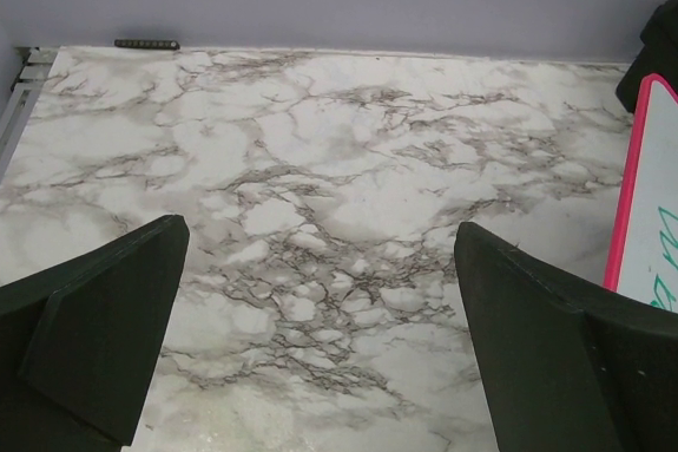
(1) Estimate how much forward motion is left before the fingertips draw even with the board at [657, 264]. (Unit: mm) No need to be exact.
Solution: 63 mm
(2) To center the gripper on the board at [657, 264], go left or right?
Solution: right
